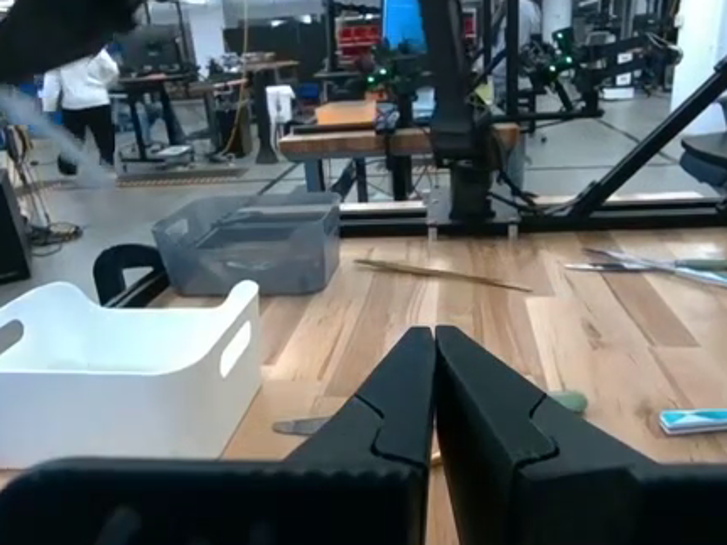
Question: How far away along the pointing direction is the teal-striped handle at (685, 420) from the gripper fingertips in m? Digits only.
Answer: 0.190

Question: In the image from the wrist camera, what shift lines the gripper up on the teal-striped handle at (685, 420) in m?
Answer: right 0.175, down 0.156

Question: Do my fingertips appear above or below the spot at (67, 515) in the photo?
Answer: above

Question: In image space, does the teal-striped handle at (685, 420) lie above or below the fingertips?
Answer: below

